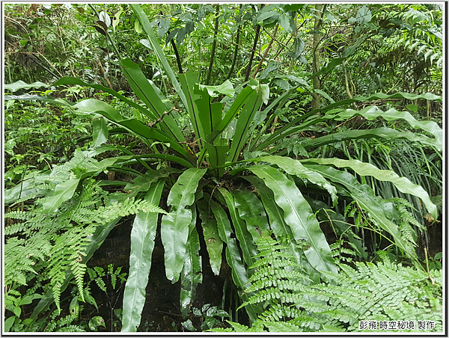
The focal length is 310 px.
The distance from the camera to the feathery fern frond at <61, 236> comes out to 89.9 centimetres.
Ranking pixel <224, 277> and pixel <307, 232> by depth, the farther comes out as pixel <224, 277>.
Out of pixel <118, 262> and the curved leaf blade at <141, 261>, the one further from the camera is pixel <118, 262>.
